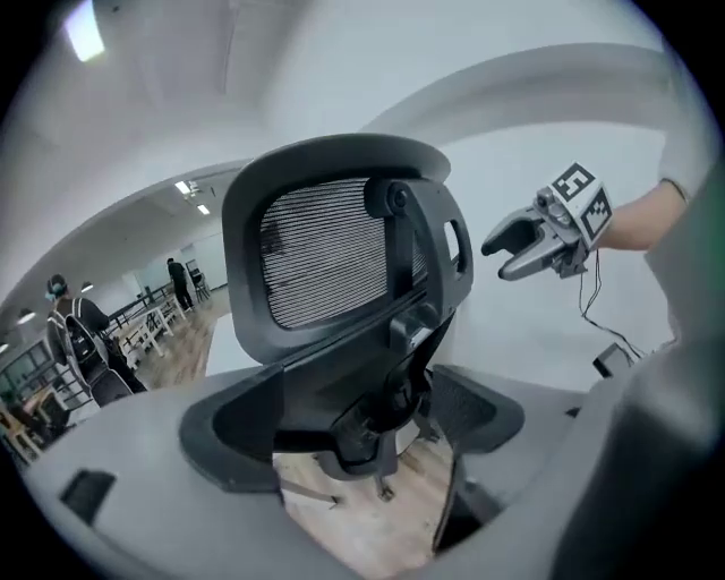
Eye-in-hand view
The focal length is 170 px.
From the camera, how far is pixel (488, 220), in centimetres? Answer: 51.3 centimetres.
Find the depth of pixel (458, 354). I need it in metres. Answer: 0.786 metres.
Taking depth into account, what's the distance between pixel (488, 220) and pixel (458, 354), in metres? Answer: 0.648 metres.
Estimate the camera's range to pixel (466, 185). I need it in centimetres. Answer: 52.2 centimetres.
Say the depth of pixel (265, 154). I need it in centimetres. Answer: 9.7 centimetres.
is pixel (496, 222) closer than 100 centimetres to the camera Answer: Yes.
